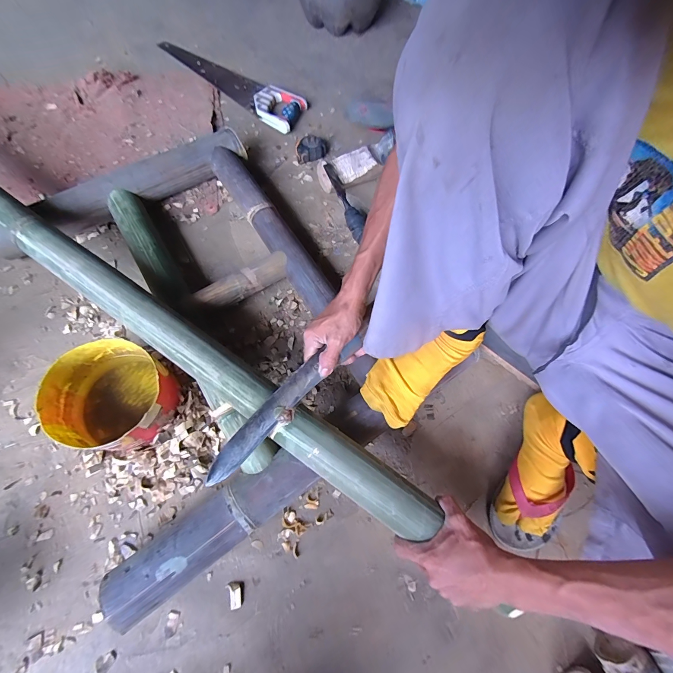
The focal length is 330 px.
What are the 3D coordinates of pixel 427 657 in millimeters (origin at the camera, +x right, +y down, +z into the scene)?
(119, 419, 426)

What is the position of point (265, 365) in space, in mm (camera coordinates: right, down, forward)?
(-124, 50, 571)

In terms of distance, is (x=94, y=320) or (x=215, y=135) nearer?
(x=94, y=320)

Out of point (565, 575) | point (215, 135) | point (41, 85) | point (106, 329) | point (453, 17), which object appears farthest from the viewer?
point (41, 85)

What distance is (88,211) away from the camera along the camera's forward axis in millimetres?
609

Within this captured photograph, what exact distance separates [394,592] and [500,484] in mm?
226

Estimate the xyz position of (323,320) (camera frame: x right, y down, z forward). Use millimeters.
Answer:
(-17, -20, 422)

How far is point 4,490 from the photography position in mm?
470

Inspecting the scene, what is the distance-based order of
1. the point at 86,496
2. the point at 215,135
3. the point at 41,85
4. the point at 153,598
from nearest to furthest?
1. the point at 153,598
2. the point at 86,496
3. the point at 215,135
4. the point at 41,85

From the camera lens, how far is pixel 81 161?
712 mm

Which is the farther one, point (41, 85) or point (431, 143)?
point (41, 85)

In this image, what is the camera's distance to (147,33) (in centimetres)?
91.7

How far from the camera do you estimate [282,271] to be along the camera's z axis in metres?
0.588

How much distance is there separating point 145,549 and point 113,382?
0.261 metres

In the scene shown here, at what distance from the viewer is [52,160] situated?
0.710 m

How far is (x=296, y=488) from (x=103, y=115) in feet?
3.074

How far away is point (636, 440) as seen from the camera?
1.040ft

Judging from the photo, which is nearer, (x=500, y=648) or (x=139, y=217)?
(x=500, y=648)

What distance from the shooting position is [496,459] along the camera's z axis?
538 mm

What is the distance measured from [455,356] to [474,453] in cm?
19.1

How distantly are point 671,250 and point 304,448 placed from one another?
38.0cm

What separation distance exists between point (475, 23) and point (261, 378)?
1.313ft

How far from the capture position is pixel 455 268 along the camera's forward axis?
0.843 feet
